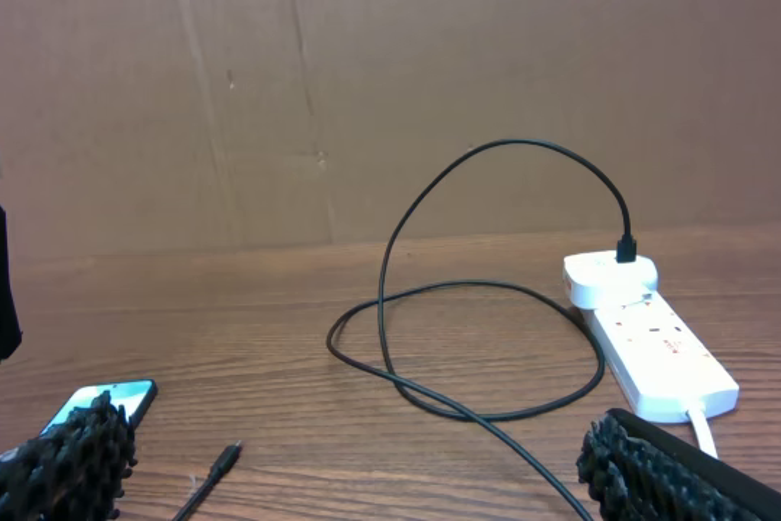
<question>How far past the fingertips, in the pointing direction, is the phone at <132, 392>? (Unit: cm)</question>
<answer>About 24.0 cm</answer>
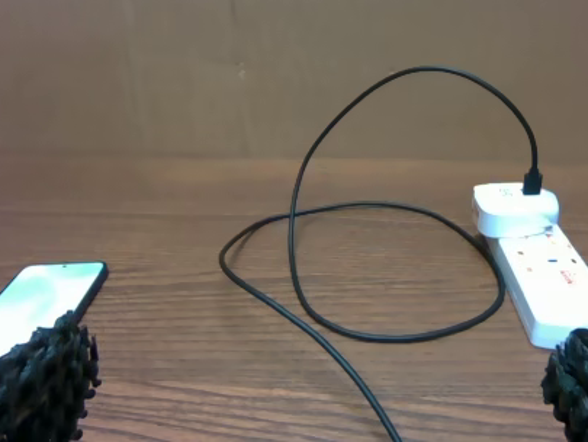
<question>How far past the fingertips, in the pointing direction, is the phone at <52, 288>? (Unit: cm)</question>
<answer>About 23.9 cm</answer>
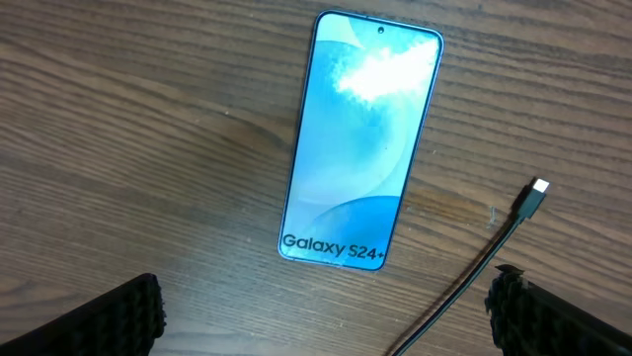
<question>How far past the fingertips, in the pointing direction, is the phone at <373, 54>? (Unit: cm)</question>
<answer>About 12.7 cm</answer>
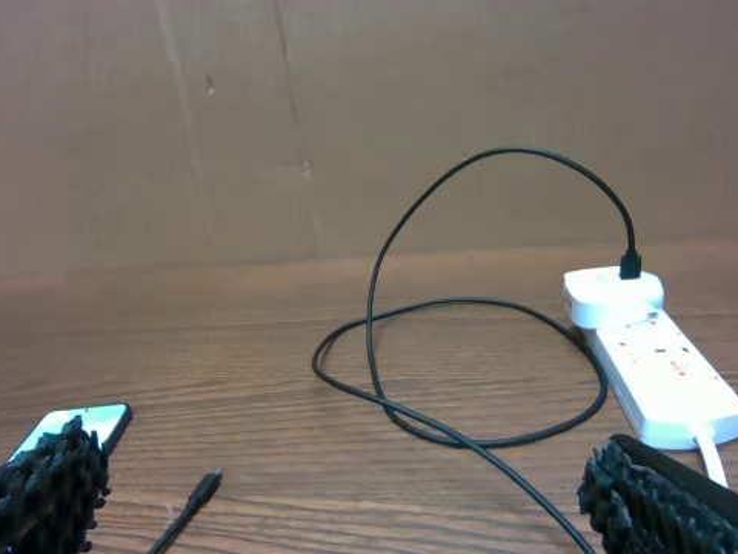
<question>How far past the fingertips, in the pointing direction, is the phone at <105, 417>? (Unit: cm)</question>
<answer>About 24.0 cm</answer>
